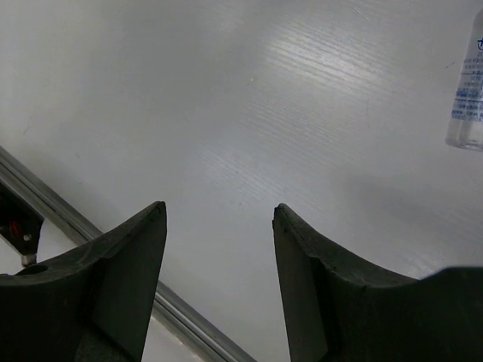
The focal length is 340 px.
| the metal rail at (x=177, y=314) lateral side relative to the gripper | left |
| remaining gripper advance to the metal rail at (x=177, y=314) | 5 cm |
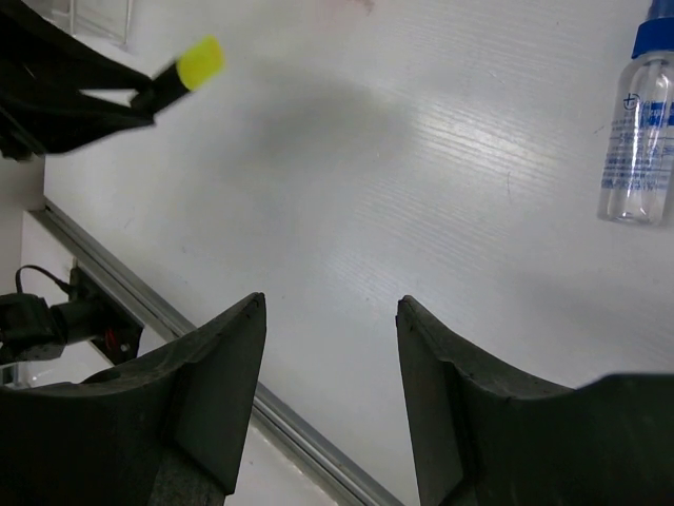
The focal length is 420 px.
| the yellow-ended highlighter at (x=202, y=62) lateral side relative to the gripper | left |
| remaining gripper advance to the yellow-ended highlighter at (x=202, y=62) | 20 cm |
